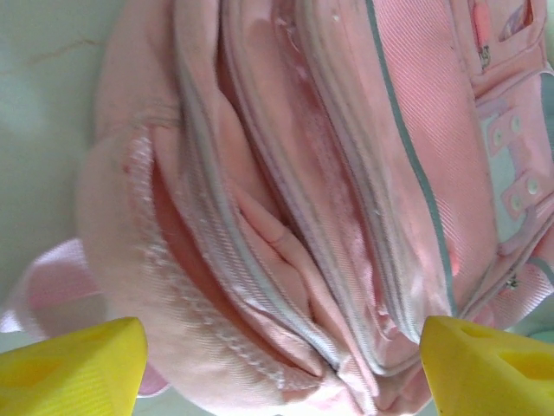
1. In which direction, leftward or rightward from the camera, would a sideways sweep of the teal zip strip @ (409, 146) bring it into contact with the pink strap @ (58, 279)?
A: leftward B: rightward
A: leftward
2. Suppose a light puff of air blows the teal zip strip @ (409, 146) slightly toward the camera's left. Do the teal zip strip @ (409, 146) and the pink strap @ (58, 279) end up further apart or closer together?
A: further apart B: closer together
B: closer together
